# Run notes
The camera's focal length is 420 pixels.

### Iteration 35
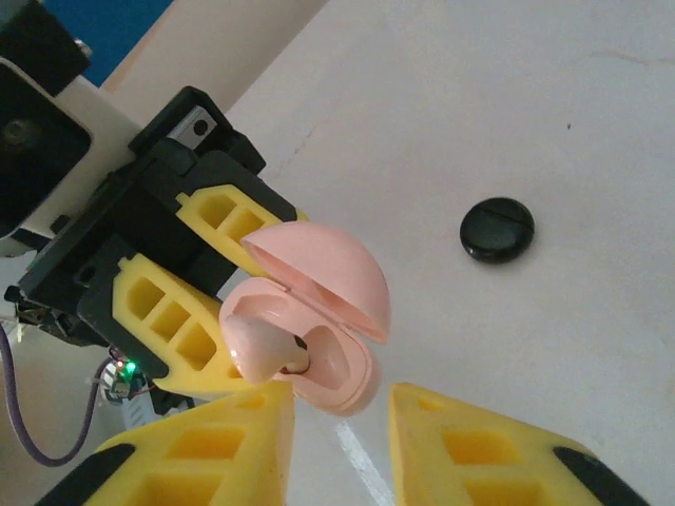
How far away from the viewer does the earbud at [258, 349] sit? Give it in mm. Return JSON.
{"answer_mm": 91}

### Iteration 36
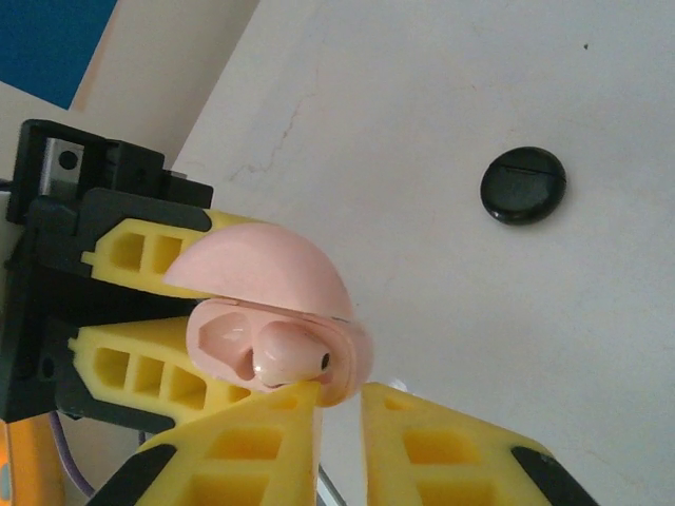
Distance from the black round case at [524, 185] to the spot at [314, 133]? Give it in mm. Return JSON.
{"answer_mm": 223}
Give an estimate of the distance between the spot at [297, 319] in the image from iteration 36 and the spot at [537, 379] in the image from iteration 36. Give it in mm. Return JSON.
{"answer_mm": 193}
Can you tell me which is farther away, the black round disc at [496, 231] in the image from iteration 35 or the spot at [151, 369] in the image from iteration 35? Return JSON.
{"answer": "black round disc at [496, 231] in the image from iteration 35"}
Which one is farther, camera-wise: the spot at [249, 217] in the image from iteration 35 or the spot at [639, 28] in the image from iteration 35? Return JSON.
{"answer": "spot at [639, 28] in the image from iteration 35"}
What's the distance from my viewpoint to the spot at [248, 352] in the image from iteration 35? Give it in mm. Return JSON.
{"answer_mm": 91}
